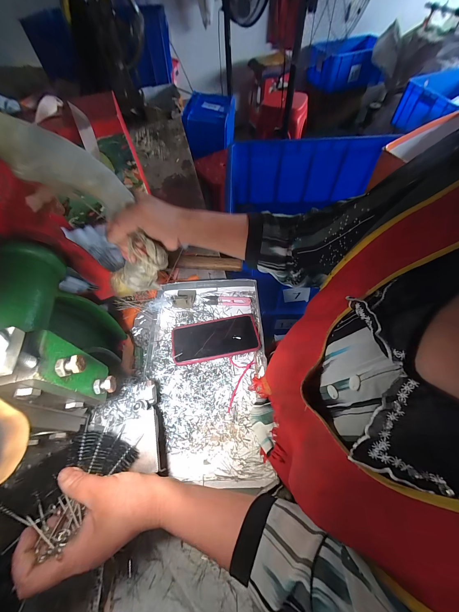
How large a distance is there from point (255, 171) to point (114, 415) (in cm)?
88.4

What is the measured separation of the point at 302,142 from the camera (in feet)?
2.546

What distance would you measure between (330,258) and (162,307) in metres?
0.340

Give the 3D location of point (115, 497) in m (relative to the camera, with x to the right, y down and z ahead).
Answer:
(-0.113, 0.189, 0.230)

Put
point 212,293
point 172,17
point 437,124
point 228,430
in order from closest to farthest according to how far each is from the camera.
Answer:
point 228,430
point 212,293
point 437,124
point 172,17

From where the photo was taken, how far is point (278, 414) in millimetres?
304

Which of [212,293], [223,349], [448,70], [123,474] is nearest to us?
[123,474]

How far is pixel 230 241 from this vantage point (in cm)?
33.2

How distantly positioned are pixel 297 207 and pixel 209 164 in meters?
0.502

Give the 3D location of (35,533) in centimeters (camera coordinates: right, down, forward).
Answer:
(-17.6, 20.6, 21.1)

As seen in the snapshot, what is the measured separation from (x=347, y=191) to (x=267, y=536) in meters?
1.092

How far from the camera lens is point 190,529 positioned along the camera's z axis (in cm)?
22.7

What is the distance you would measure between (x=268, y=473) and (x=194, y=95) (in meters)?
1.674

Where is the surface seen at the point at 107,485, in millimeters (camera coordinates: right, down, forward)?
(-126, 185, 240)

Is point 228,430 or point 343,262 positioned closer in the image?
point 343,262

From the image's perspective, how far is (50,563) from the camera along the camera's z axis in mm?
195

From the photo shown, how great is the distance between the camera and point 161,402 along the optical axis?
38.4cm

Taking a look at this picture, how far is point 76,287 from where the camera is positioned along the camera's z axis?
45.2cm

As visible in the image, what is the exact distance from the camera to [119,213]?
0.858ft

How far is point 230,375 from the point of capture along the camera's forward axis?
41.7 cm

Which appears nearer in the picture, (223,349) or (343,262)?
(343,262)

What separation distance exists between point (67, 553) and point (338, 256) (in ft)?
1.326

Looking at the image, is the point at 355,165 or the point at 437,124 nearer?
the point at 437,124
